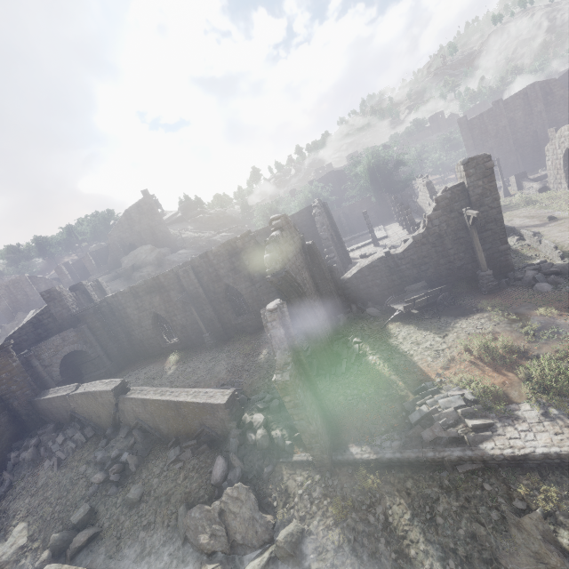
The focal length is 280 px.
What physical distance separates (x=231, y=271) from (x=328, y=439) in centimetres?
1381

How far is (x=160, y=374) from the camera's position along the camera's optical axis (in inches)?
818

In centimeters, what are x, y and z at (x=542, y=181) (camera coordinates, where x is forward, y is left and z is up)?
(3070, -2787, 1108)

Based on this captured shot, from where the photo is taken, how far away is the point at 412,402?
10539 mm

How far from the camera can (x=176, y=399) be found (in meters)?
12.8

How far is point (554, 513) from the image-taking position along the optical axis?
268 inches

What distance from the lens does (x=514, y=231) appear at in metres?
21.3

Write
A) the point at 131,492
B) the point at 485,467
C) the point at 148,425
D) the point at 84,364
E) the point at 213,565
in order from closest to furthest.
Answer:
the point at 485,467
the point at 213,565
the point at 131,492
the point at 148,425
the point at 84,364

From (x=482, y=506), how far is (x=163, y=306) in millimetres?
22605

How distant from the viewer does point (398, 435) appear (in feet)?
32.3

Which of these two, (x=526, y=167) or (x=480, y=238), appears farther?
(x=526, y=167)

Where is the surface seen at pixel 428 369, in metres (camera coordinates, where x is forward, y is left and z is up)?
(11.66, -5.88, -3.48)

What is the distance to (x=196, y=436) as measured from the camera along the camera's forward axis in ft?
42.6

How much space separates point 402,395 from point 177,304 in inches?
718

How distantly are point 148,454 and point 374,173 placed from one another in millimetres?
44792

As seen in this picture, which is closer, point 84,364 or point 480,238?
point 480,238

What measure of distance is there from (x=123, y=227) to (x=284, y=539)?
2289 inches

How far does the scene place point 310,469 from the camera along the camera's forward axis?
1021 cm

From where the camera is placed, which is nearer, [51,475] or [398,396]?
[398,396]

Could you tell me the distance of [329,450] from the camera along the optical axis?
10023 millimetres

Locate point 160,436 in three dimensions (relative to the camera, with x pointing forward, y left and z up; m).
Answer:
(13.93, 6.07, -7.47)

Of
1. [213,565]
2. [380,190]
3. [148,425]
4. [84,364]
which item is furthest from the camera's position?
[380,190]

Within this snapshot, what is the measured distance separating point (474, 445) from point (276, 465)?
673 centimetres
